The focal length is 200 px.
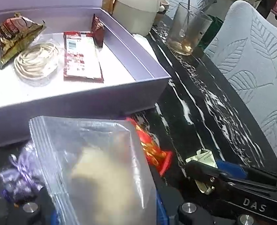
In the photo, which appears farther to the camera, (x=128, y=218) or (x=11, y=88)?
(x=11, y=88)

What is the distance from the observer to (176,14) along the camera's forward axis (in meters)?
0.418

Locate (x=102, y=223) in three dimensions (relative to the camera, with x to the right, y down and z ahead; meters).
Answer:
(-0.016, 0.056, 0.089)

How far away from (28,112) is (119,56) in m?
0.213

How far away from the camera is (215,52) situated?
54.8 centimetres

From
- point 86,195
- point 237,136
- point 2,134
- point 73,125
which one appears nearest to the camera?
point 86,195

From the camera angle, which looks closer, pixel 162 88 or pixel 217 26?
pixel 162 88

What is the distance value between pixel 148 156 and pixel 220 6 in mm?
2419

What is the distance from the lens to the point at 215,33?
188.3cm

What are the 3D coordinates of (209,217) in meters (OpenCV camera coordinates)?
(0.032, 0.044, 0.074)

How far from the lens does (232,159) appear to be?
29.1 cm

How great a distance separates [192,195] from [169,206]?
0.510 feet

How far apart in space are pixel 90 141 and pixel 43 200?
0.045 meters

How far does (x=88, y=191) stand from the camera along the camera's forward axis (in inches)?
3.64

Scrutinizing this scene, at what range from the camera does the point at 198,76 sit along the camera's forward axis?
422mm

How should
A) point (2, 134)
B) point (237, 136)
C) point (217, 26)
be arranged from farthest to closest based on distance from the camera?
1. point (217, 26)
2. point (237, 136)
3. point (2, 134)

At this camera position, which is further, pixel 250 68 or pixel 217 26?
pixel 217 26

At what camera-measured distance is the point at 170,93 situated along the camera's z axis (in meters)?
0.340

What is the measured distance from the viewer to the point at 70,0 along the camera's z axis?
0.311 m

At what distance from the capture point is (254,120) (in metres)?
0.404

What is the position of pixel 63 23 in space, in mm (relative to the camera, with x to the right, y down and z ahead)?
(-135, -168, 333)

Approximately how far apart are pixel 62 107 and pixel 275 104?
0.488m

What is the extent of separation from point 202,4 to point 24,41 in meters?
0.552
